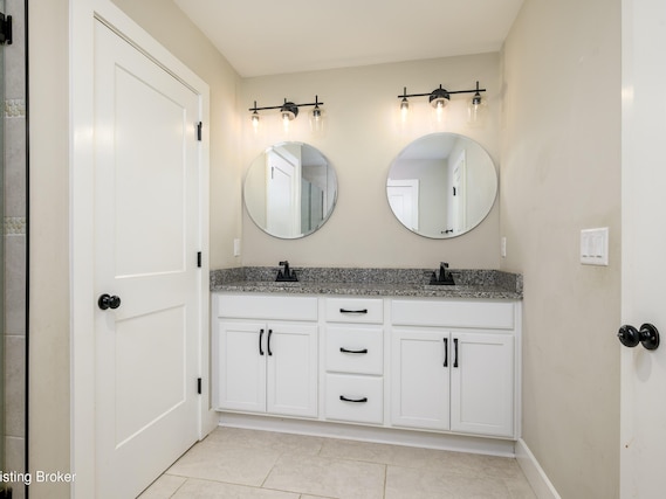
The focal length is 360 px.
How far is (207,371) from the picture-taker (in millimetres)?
2225

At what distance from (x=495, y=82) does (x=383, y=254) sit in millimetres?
1402

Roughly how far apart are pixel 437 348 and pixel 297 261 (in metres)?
1.20

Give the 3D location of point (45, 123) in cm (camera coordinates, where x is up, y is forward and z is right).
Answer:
(43, 120, -99)

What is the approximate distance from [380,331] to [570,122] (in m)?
1.37

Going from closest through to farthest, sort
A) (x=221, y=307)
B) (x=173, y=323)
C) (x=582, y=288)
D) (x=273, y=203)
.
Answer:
(x=582, y=288), (x=173, y=323), (x=221, y=307), (x=273, y=203)

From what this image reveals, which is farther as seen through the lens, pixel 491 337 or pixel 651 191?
pixel 491 337

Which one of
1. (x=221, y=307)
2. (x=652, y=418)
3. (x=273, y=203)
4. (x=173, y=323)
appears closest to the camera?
(x=652, y=418)

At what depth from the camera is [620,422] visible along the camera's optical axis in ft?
3.51

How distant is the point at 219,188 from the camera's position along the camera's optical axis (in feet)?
7.98

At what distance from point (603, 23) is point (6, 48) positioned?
1.95m

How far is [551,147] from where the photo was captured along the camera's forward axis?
5.29 feet

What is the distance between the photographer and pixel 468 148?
8.38ft

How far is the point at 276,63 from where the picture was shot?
2.62m

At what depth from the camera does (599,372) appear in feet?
3.98

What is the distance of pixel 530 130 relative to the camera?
6.19 feet

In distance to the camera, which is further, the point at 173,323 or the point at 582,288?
the point at 173,323

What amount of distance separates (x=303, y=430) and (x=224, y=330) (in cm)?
81

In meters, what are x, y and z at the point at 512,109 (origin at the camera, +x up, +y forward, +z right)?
(0.85, 2.23, 1.09)

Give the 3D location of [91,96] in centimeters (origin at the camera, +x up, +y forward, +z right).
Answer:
(59, 136, -93)

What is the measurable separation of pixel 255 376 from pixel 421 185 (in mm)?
1730

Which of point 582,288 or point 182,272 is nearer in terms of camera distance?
point 582,288

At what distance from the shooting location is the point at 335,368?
2.17m
